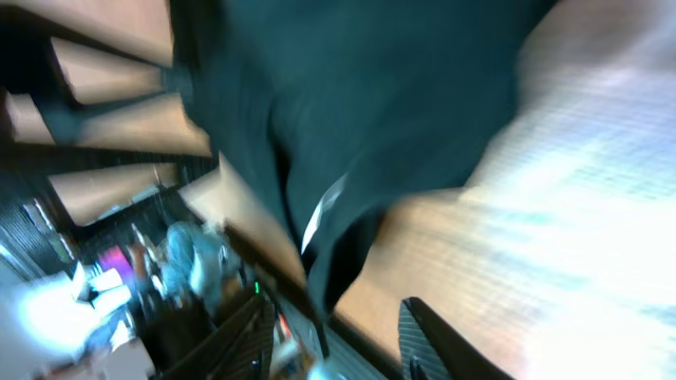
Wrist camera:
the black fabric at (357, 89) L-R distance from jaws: 1 centimeter to the right.
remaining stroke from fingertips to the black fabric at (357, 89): 8 centimeters.
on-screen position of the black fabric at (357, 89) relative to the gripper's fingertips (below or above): Above.
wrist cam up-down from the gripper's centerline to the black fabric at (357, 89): 5 centimeters up.
